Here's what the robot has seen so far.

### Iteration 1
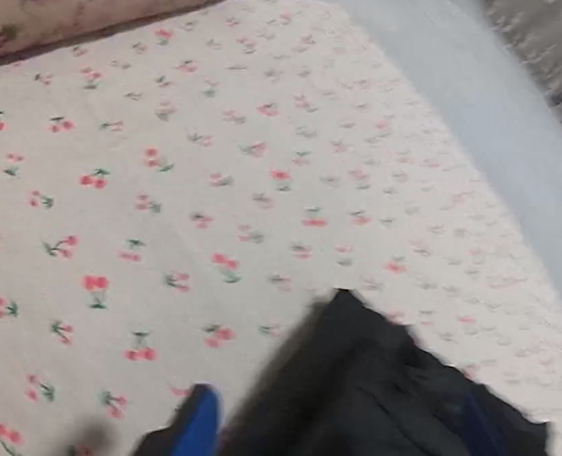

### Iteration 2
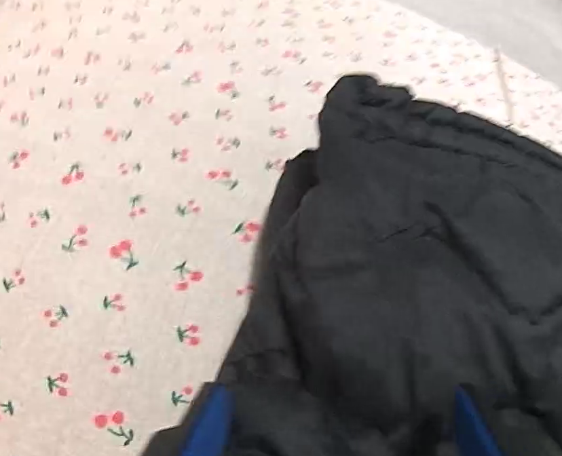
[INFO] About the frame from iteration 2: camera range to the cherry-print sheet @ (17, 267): 19.0 cm.
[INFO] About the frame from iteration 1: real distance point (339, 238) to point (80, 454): 20.1 cm.
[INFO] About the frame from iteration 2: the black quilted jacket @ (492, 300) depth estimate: 18.4 cm.
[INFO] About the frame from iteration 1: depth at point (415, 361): 23.6 cm.
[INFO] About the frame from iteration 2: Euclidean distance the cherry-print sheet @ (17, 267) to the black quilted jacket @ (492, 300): 24.5 cm.
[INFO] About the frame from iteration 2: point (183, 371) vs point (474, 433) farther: Point (183, 371).
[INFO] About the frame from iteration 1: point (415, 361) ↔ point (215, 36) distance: 28.0 cm.
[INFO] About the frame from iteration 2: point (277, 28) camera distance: 36.5 cm.
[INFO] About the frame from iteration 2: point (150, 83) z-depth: 28.7 cm.
